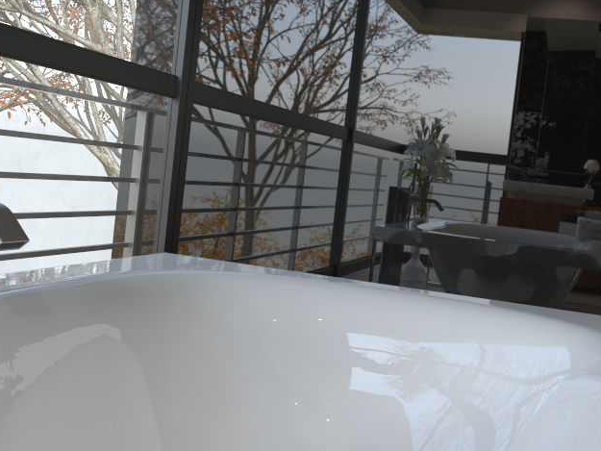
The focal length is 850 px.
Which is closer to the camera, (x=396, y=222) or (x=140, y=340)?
(x=140, y=340)

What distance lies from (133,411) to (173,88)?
202 centimetres

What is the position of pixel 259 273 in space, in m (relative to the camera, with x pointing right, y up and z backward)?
(-0.10, -0.12, -2.08)

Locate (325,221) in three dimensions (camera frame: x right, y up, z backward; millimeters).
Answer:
(101, 16, -3394)

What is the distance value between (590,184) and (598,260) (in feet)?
0.92

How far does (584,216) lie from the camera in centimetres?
307

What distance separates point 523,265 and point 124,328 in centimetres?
184

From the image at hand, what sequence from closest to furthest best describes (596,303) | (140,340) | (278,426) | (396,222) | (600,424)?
(600,424)
(140,340)
(278,426)
(596,303)
(396,222)

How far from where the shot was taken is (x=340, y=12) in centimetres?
335

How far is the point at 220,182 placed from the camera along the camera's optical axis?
354cm

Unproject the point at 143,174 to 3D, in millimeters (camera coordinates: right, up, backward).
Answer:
(-1277, 419, -7112)

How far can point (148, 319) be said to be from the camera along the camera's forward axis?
1.81 metres

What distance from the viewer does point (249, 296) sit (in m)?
1.99

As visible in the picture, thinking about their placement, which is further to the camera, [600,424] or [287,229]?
[287,229]

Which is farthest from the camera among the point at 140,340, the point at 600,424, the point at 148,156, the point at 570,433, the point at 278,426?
the point at 148,156

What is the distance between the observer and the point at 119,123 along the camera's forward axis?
63.5ft

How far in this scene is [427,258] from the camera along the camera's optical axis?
327 centimetres

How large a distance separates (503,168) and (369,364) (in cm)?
148

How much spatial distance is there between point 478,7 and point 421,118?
47 cm

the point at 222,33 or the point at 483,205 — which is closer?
the point at 483,205

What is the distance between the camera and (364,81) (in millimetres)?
3326

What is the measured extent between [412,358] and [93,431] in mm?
703

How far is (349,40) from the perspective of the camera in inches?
132
